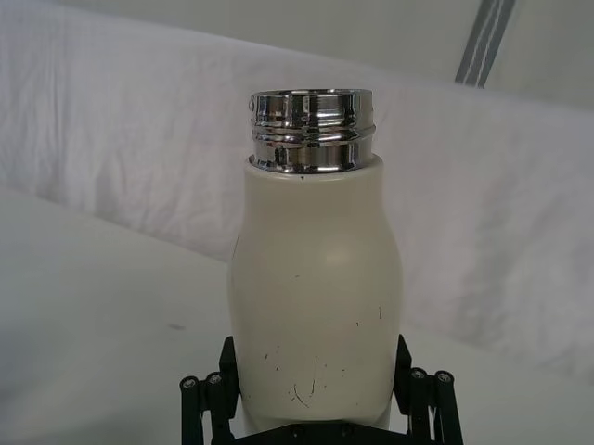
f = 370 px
What's the straight distance from the spot at (x=503, y=381) over to the spot at (x=112, y=362)? (Unit: cm)
Answer:
41.5 cm
Quick one: depth of the spot at (x=53, y=305)? (Unit: cm)
Answer:
38.4 cm
Tell me how far into the scene the spot at (x=199, y=198) sits, measured from the camera. (Unit: cm)
Answer:
59.9 cm
Out of the spot at (x=245, y=114) and the spot at (x=313, y=372), which is closer in?
Answer:
the spot at (x=313, y=372)
Tell me whether the spot at (x=503, y=381) is closer to the camera than the spot at (x=112, y=362). Reply YES or NO.
Answer:
NO
